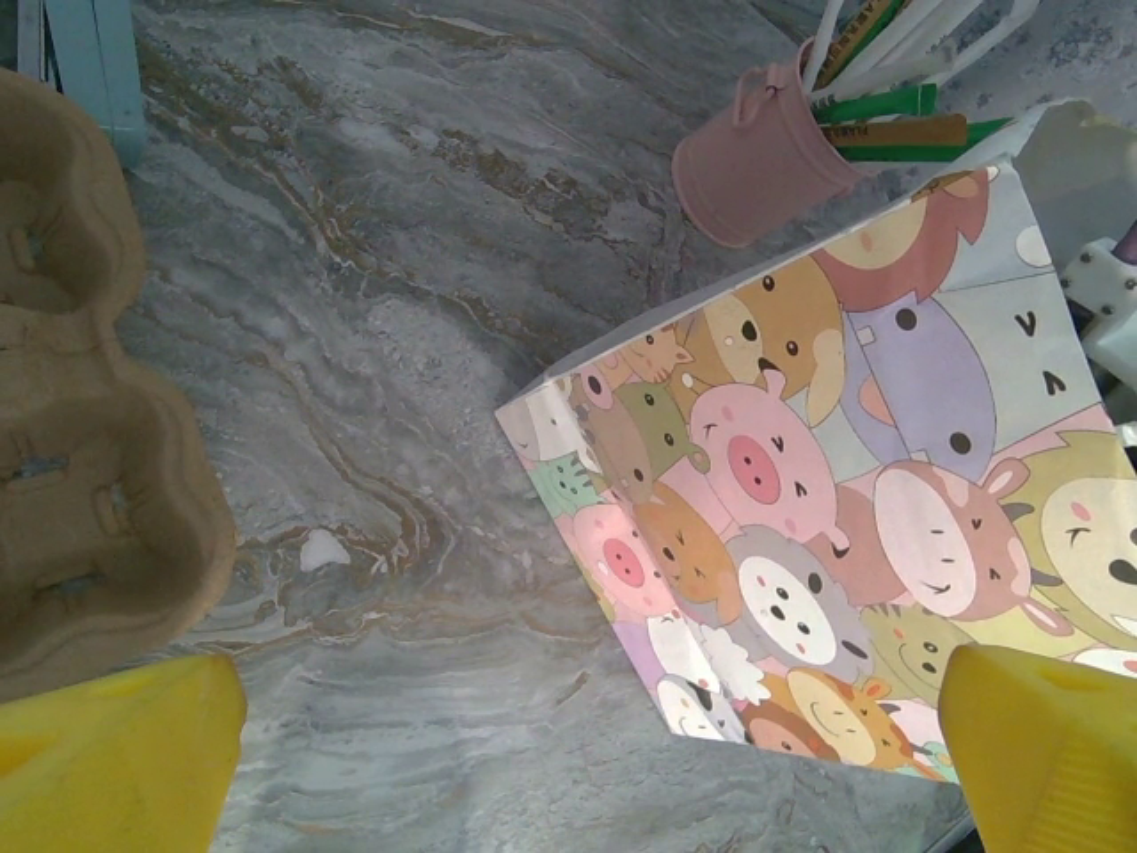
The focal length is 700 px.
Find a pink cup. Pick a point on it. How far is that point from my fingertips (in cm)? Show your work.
Where the fingertips would meet: pixel (587, 689), depth ≈ 9.3 cm
Pink cup: pixel (759, 164), depth ≈ 45.1 cm
Forward = object depth - fingertip depth = 45.1 - 9.3 = 35.8 cm
Right of the fingertips ≈ 11.7 cm
Down from the fingertips ≈ -20.6 cm
Distance = √(forward² + right² + down²) = √(35.8² + 11.7² + (-20.6)²) = 42.9 cm
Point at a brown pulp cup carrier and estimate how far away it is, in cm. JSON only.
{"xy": [116, 523], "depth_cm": 26.5}
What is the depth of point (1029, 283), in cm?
16.7
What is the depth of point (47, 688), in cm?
21.3
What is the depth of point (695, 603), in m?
0.33
